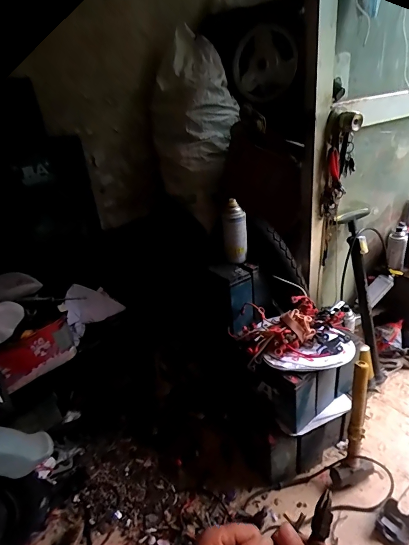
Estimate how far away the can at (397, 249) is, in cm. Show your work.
Opposite edges: (400, 222), (393, 269)
Actual size: about 18.2 cm
Size in pixels = sqrt((400 - 393)^2 + (269 - 222)^2) = 48 px
Focal length: about 330 px
Depth = focal length * actual size / size in pixels = 330 * 18.2 / 48 = 125.1 cm
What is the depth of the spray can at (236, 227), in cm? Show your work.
Opposite edges: (232, 198), (237, 264)
Actual size: about 18.5 cm
Size in pixels = sqrt((237 - 232)^2 + (264 - 198)^2) = 66 px
Depth = focal length * actual size / size in pixels = 330 * 18.5 / 66 = 92.5 cm
